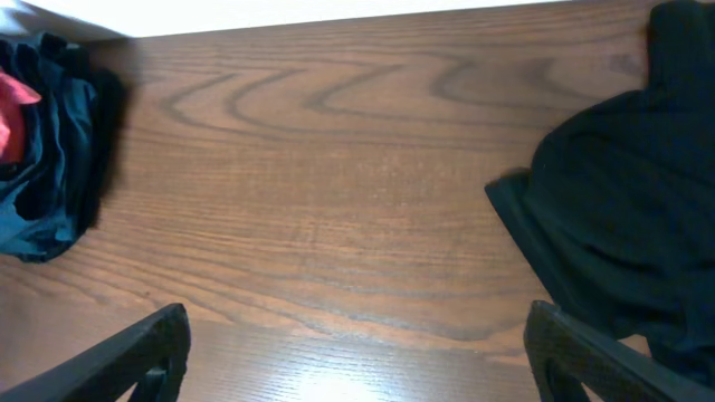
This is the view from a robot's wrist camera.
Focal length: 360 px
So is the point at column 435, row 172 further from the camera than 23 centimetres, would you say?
Yes
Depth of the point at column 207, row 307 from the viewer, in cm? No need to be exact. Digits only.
38
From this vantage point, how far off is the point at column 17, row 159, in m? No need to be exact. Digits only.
0.37
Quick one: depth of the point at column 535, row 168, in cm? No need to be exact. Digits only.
32
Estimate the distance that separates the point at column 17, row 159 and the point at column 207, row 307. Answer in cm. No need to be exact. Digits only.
25
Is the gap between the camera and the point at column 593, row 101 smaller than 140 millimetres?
No
